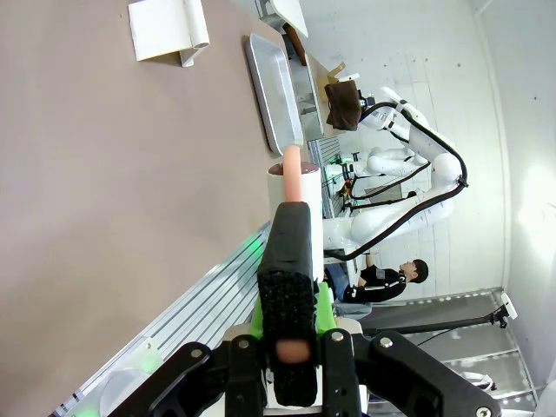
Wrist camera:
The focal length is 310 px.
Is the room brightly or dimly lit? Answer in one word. Brightly
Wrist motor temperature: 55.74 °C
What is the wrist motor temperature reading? 55.74 °C
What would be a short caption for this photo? Gripper view of a robot workspace
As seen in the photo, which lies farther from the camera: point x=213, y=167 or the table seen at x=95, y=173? Point x=213, y=167
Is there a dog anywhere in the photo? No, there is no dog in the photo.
